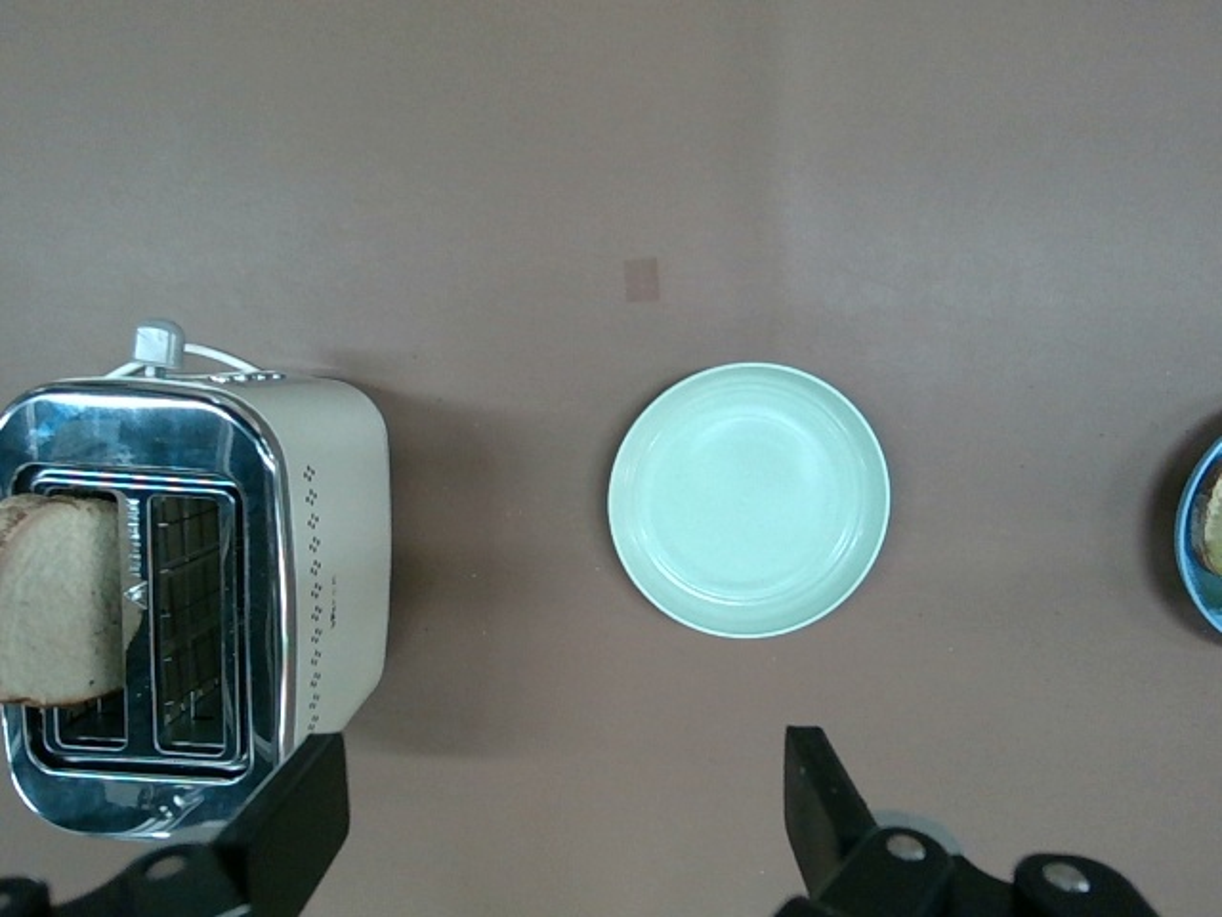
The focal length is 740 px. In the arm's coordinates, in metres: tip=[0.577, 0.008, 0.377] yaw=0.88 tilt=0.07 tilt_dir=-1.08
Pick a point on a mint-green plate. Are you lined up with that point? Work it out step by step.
Mint-green plate: pixel (749, 501)
Spot straight below the gripper: (617, 473)
Error right in the picture ≈ 0.096 m
Error up in the picture ≈ -0.025 m
Picture right, in the arm's axes = (cos(yaw), sin(yaw)) = (cos(0.88), sin(0.88)) = (0.637, 0.771)
Picture up, in the arm's axes = (-sin(yaw), cos(yaw)) = (-0.771, 0.637)
Move = error right × picture right + error up × picture up = 0.096 × (0.637, 0.771) + (-0.025) × (-0.771, 0.637) = (0.080, 0.058) m
Goal = tip + move = (0.577, 0.008) + (0.080, 0.058) = (0.657, 0.066) m
Distance to move = √(0.080² + 0.058²) = 0.099 m
Lined up (within 0.02 m)? 0.099 ≥ 0.02, so no
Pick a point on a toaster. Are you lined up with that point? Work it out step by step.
Toaster: pixel (243, 472)
Spot straight below the gripper: (617, 473)
Error right in the picture ≈ -0.179 m
Error up in the picture ≈ 0.030 m
Picture right, in the arm's axes = (cos(yaw), sin(yaw)) = (cos(0.88), sin(0.88)) = (0.637, 0.771)
Picture up, in the arm's axes = (-sin(yaw), cos(yaw)) = (-0.771, 0.637)
Move = error right × picture right + error up × picture up = -0.179 × (0.637, 0.771) + 0.030 × (-0.771, 0.637) = (-0.137, -0.119) m
Goal = tip + move = (0.577, 0.008) + (-0.137, -0.119) = (0.440, -0.111) m
Distance to move = √((-0.137)² + (-0.119)²) = 0.181 m
Lined up (within 0.02 m)? 0.181 ≥ 0.02, so no
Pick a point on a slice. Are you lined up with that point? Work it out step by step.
Slice: pixel (62, 629)
Spot straight below the gripper: (617, 473)
Error right in the picture ≈ -0.268 m
Error up in the picture ≈ -0.043 m
Picture right, in the arm's axes = (cos(yaw), sin(yaw)) = (cos(0.88), sin(0.88)) = (0.637, 0.771)
Picture up, in the arm's axes = (-sin(yaw), cos(yaw)) = (-0.771, 0.637)
Move = error right × picture right + error up × picture up = -0.268 × (0.637, 0.771) + (-0.043) × (-0.771, 0.637) = (-0.138, -0.234) m
Goal = tip + move = (0.577, 0.008) + (-0.138, -0.234) = (0.439, -0.226) m
Distance to move = √((-0.138)² + (-0.234)²) = 0.272 m
Lined up (within 0.02 m)? 0.272 ≥ 0.02, so no
